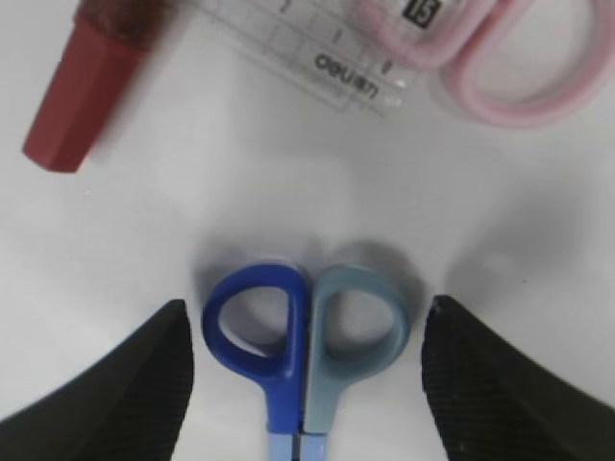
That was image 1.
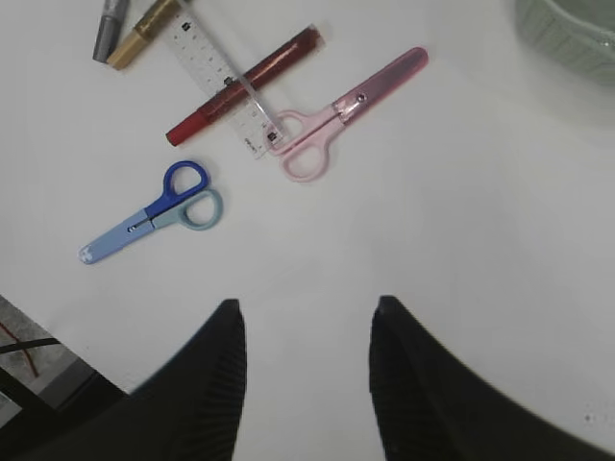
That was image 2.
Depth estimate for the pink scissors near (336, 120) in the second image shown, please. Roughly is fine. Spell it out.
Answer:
thirty-two centimetres
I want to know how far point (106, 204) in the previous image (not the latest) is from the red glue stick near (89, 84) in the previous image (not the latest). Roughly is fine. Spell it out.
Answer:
three centimetres
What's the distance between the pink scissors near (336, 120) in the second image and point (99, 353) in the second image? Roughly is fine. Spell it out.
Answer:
twenty-six centimetres
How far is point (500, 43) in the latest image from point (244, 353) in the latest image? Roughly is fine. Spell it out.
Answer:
twenty-seven centimetres
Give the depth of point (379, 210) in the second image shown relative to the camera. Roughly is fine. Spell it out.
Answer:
thirty-two centimetres
